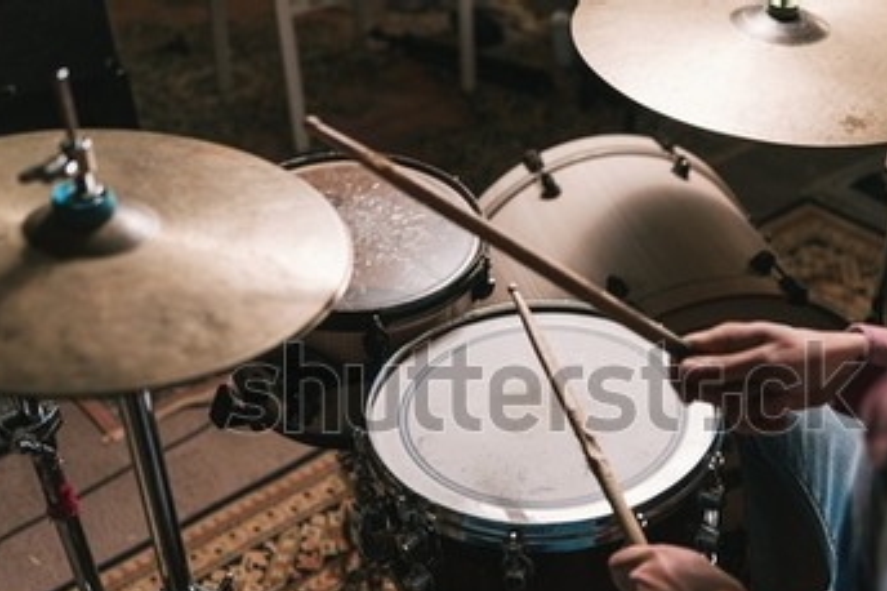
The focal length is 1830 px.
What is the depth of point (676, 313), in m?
1.925
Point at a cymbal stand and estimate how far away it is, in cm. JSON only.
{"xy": [181, 587], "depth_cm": 156.7}
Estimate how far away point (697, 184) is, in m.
2.077
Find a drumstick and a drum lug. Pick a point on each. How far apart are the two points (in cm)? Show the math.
Drumstick: at (501, 238), depth ≈ 145.4 cm
Drum lug: at (712, 509), depth ≈ 166.3 cm
Difference across the image ≈ 29.3 cm
Depth difference = 166.3 − 145.4 = 20.9 cm
Straight-line distance = √(difference across the image² + depth difference²) = √(29.3² + 20.9²) = 36.0 cm
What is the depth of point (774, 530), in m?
1.723
